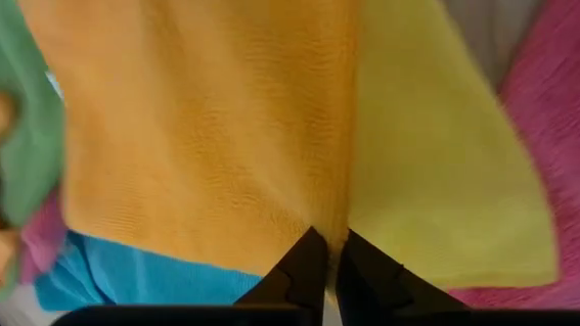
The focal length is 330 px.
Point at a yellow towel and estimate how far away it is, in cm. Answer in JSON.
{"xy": [450, 210], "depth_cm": 14.1}
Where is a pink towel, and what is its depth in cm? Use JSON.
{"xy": [566, 85], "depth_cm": 12.4}
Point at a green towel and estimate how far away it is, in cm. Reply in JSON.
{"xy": [9, 62], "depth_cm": 23.1}
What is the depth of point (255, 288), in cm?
6.5
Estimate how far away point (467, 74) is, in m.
0.139
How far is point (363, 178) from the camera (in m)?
0.156
